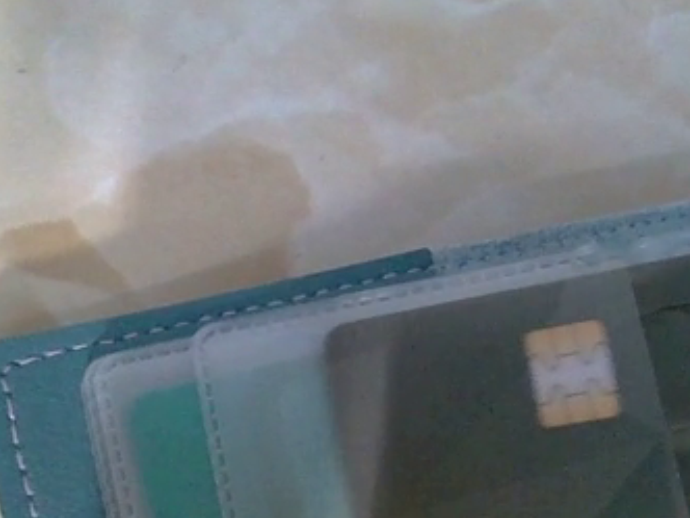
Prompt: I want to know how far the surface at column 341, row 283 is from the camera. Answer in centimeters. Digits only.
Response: 10.2

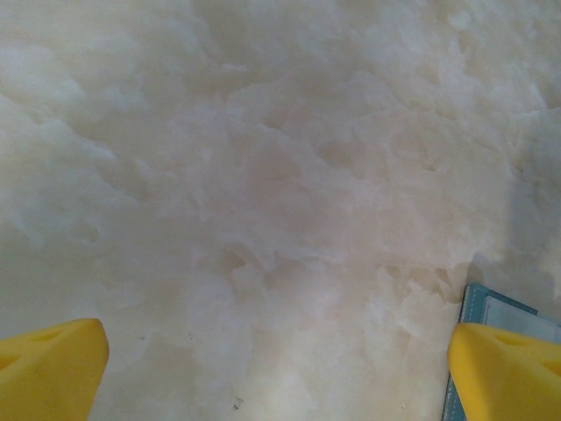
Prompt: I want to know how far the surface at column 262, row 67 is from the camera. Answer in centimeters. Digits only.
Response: 20.1

